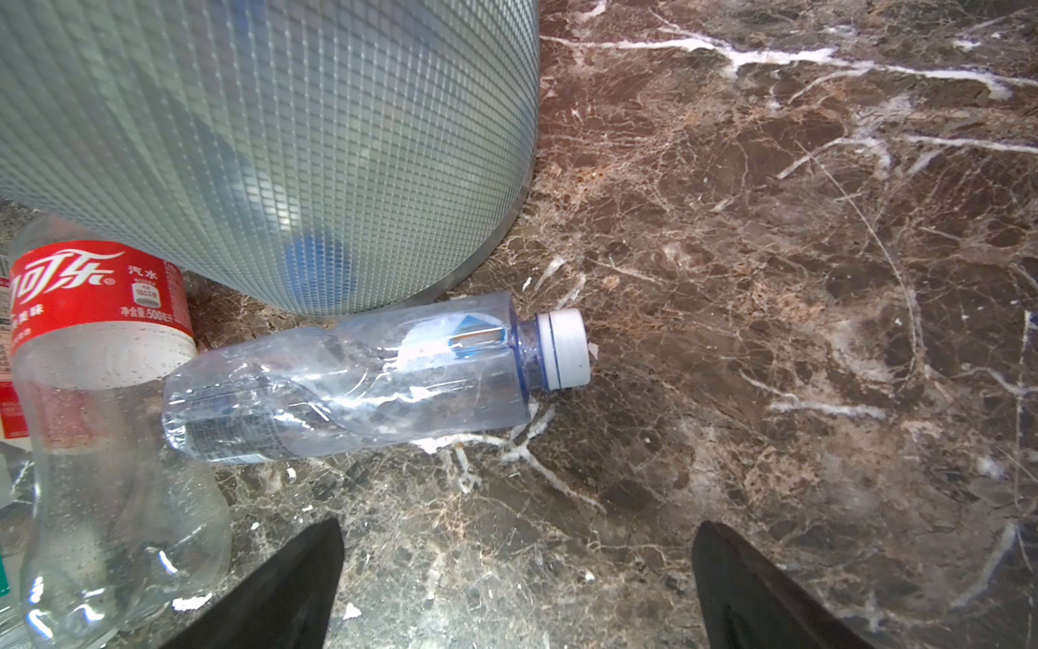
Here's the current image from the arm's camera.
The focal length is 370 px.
True or false: the bottle near x=434, y=370 is not larger than the white cap near x=560, y=325 in real life?
=> false
If the left arm grips the white cap near x=560, y=325 across its width and the right arm grips the bottle near x=434, y=370 the same way, which arm's gripper is open narrower, right arm or left arm?
=> left arm
